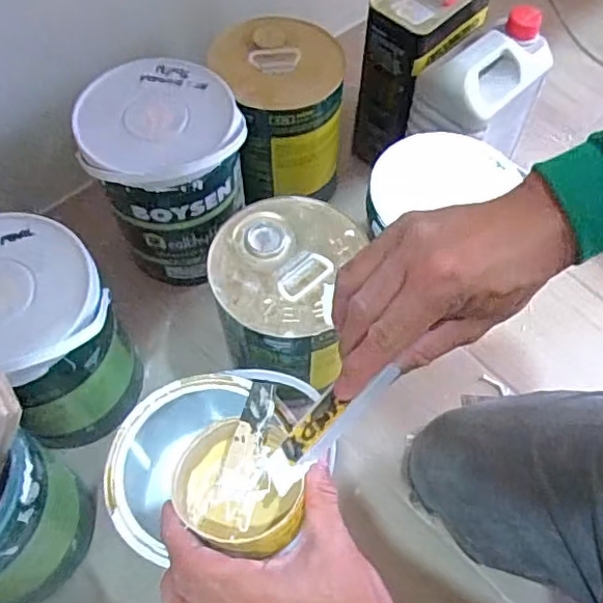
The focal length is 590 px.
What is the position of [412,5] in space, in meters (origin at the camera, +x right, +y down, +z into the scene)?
(0.135, -0.354, 0.733)

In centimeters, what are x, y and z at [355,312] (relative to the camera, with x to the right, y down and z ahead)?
(3.2, 0.7, 34.4)

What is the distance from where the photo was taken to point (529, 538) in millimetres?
496

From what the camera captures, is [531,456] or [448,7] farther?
[448,7]

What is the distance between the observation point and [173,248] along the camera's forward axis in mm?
737

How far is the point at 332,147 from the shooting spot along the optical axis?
76.4cm

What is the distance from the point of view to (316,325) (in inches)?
22.12

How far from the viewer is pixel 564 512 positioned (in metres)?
0.476

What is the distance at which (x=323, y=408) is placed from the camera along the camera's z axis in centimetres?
35.9

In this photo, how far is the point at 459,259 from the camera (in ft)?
1.021

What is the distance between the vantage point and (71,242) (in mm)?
581

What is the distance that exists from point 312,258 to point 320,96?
0.765ft

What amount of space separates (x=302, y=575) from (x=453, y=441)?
0.873 feet

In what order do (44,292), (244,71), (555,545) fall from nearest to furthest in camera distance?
(555,545) → (44,292) → (244,71)

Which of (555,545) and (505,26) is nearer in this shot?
(555,545)

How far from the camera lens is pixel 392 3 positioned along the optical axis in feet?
2.387

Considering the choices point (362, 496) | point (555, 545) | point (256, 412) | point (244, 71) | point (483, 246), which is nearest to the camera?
point (483, 246)

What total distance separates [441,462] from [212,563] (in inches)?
11.58

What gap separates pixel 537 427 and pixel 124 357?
43.3 cm

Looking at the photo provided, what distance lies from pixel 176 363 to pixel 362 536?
0.310 m

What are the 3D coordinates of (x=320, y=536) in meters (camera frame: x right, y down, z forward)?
(0.011, 0.141, 0.349)

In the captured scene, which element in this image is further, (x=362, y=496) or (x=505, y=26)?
(x=505, y=26)

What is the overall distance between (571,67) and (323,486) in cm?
90.9
